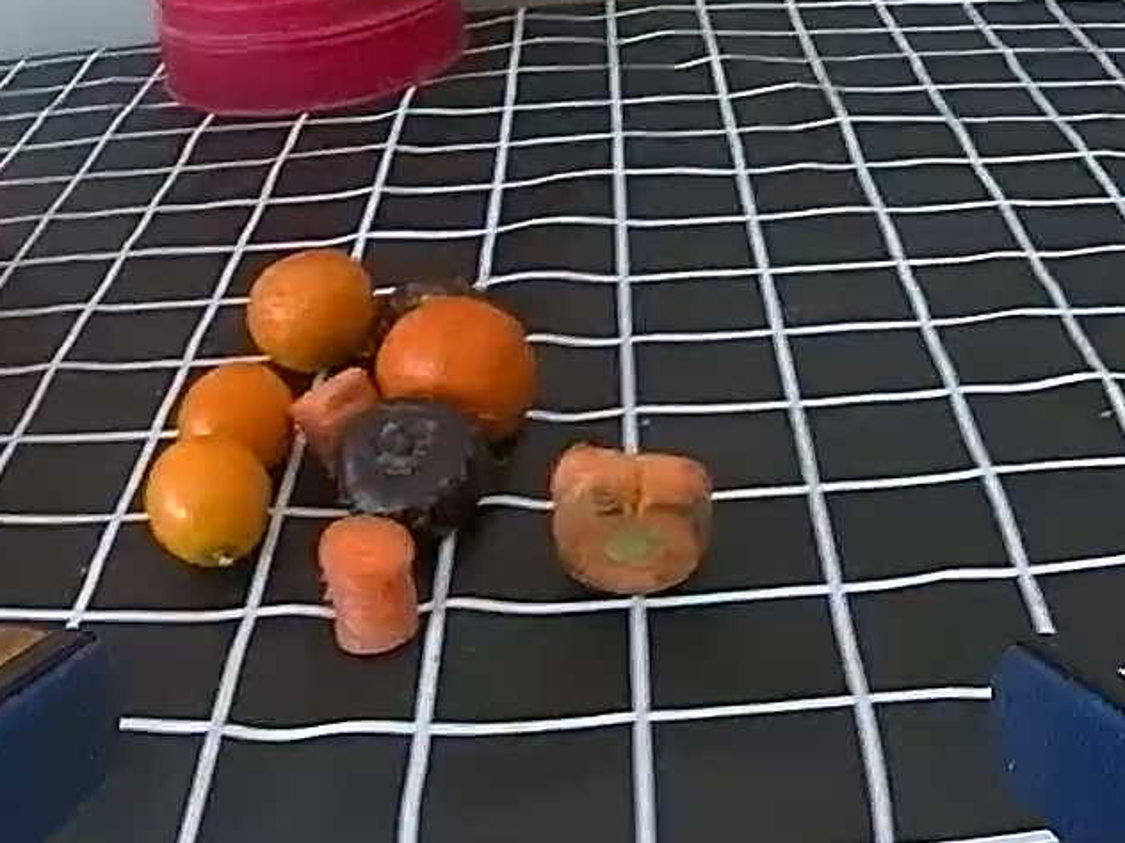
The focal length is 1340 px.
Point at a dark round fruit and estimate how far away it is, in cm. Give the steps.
Pixel: (417, 463)
Endpoints: (344, 436), (485, 490)
Size in the image = sqrt((485 - 344)^2 + (490 - 436)^2) = 151 px
Real size ≈ 3.8 cm
Depth = focal length * real size / size in the image = 1340 * 3.8 / 151 = 33.7 cm
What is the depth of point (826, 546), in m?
0.31
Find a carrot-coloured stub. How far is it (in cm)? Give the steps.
Pixel: (625, 511)
Endpoints: (552, 513), (709, 531)
Size in the image = sqrt((709 - 552)^2 + (531 - 513)^2) = 158 px
Real size ≈ 3.5 cm
Depth = focal length * real size / size in the image = 1340 * 3.5 / 158 = 29.7 cm
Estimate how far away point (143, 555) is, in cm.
32.6
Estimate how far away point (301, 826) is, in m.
0.25
